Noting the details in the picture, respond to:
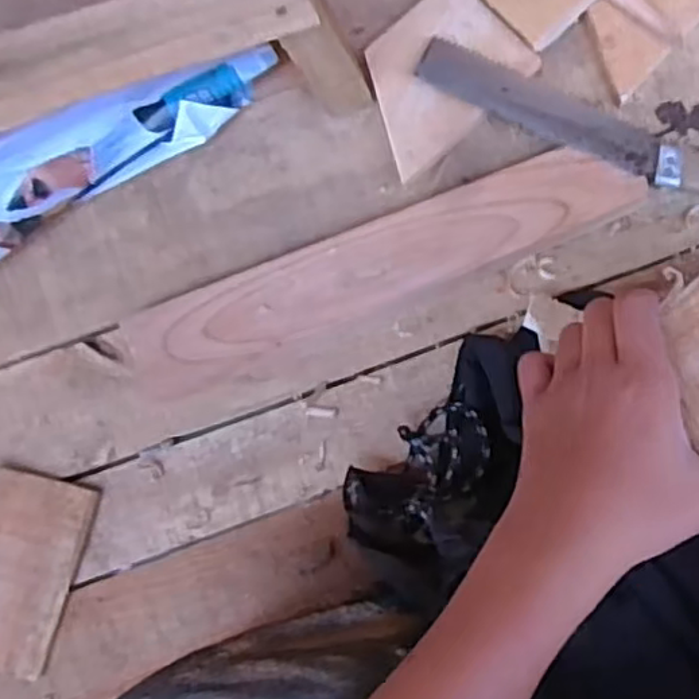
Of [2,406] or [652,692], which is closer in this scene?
[652,692]

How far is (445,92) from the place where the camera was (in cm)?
57.5

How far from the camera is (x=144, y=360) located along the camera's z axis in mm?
582

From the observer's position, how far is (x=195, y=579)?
60.2 cm

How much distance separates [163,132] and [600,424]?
398mm

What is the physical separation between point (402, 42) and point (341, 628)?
0.40 meters

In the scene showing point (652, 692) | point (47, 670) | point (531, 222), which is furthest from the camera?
point (47, 670)

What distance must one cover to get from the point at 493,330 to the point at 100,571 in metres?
0.33

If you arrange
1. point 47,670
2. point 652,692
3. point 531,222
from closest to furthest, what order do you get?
1. point 652,692
2. point 531,222
3. point 47,670

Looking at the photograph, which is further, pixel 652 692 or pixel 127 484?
pixel 127 484

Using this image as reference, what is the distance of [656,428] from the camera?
32.2 cm

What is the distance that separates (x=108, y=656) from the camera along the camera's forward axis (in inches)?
24.00

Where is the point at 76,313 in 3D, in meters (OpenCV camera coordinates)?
(-0.184, -0.025, 0.631)

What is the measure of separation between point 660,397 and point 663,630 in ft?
0.48

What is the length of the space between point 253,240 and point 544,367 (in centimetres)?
29.5

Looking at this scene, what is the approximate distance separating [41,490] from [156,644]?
0.13m

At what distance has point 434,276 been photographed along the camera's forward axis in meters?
0.56

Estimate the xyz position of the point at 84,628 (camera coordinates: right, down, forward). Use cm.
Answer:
(-17.5, 19.7, 61.1)

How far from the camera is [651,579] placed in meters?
0.39

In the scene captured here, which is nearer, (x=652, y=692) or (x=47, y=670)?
(x=652, y=692)

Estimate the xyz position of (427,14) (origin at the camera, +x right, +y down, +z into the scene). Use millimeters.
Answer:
(63, -246, 590)

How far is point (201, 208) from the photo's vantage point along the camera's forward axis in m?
0.62

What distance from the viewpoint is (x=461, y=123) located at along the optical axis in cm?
58.0
